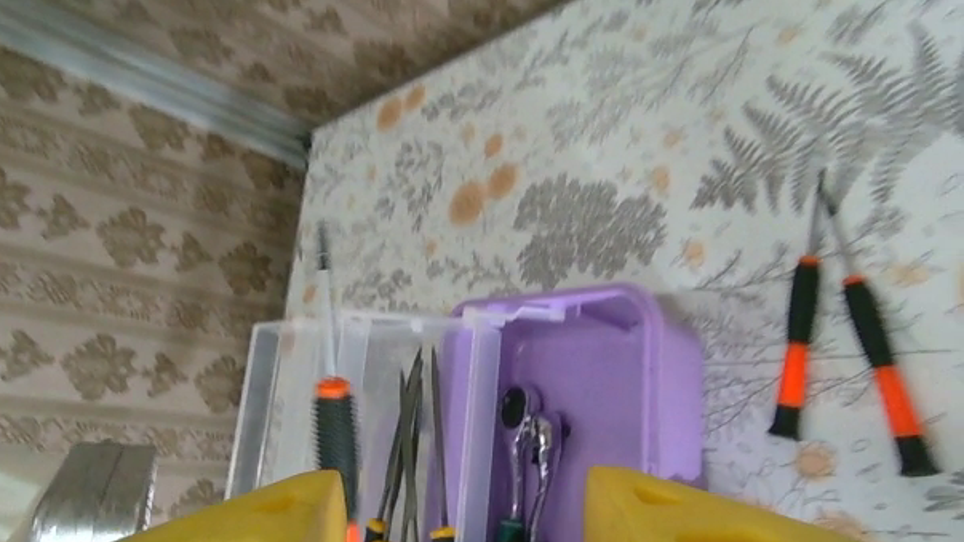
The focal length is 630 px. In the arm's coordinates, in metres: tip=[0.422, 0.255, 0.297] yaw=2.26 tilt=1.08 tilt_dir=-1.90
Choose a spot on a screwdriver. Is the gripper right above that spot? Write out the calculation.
Screwdriver: at (916, 461)
Spot straight below the gripper: (904, 513)
Gap right in the picture ≈ 0.012 m
Gap up in the picture ≈ 0.021 m
Picture right, in the arm's axes = (cos(yaw), sin(yaw)) = (cos(2.26), sin(2.26)) = (-0.636, 0.772)
Picture up, in the arm's axes = (-sin(yaw), cos(yaw)) = (-0.772, -0.636)
Move = gap right × picture right + gap up × picture up = 0.012 × (-0.636, 0.772) + 0.021 × (-0.772, -0.636) = (-0.024, -0.004) m
Goal = tip + move = (0.422, 0.255) + (-0.024, -0.004) = (0.398, 0.251) m
Length of the move = √((-0.024)² + (-0.004)²) = 0.024 m
Lined up (within 0.02 m)? 0.024 ≥ 0.02, so no
